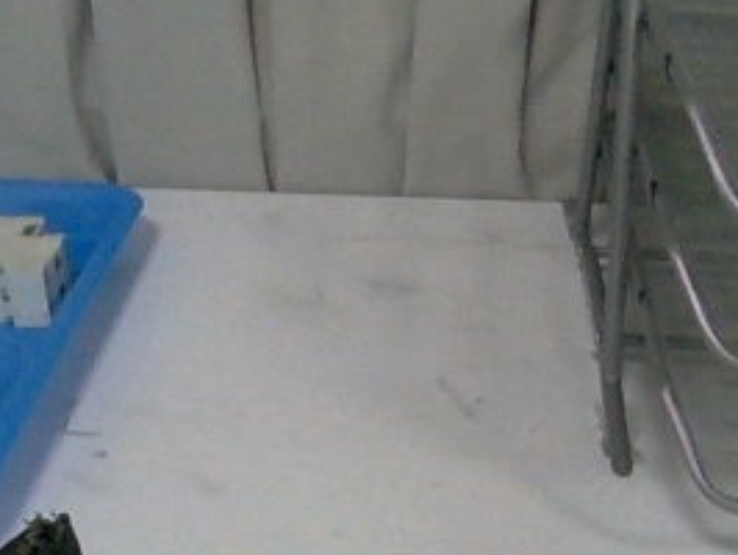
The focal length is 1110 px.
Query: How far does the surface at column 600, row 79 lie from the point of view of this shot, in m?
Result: Roughly 0.650 m from the viewpoint.
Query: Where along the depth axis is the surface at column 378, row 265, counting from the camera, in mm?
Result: The depth is 679 mm.
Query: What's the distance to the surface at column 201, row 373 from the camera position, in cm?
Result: It's about 57.7 cm away.
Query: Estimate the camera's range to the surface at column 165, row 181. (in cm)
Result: 74.5 cm, roughly.
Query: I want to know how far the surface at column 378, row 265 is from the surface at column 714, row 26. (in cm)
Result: Best guess: 24.8 cm.
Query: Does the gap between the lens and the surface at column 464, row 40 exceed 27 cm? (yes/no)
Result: Yes
